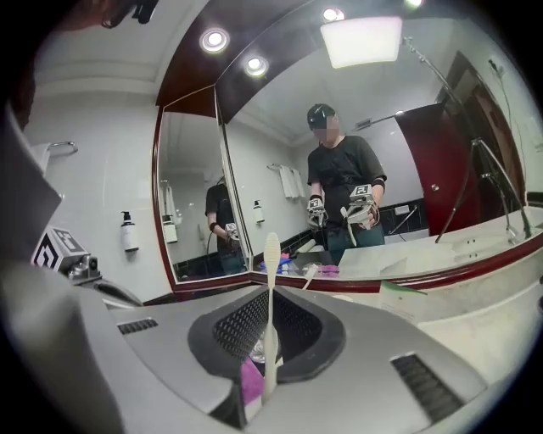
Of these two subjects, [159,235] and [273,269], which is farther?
[159,235]

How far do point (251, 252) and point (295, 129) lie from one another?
1.59 metres

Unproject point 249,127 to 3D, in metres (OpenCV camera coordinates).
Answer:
(-0.239, -0.952, 1.126)

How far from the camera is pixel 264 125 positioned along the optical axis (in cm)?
126.4

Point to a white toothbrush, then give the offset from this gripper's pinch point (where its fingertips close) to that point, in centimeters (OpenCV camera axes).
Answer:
[270,314], offset (0.4, 3.2, -0.6)

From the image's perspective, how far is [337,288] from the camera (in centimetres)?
26.5

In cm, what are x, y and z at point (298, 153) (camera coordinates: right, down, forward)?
(36.4, -99.7, 173.4)

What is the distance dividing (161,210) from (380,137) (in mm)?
2519

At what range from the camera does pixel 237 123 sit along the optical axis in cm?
100.6

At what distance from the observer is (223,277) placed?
0.48m

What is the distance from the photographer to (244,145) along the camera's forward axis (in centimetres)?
103.1

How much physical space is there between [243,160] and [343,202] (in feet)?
2.72

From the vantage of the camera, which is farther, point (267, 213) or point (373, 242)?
point (267, 213)

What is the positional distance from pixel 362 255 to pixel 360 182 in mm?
456

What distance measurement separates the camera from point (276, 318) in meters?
0.10

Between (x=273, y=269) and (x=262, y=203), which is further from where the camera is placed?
(x=262, y=203)

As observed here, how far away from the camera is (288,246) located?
1.23 m

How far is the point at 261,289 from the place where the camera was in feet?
0.33
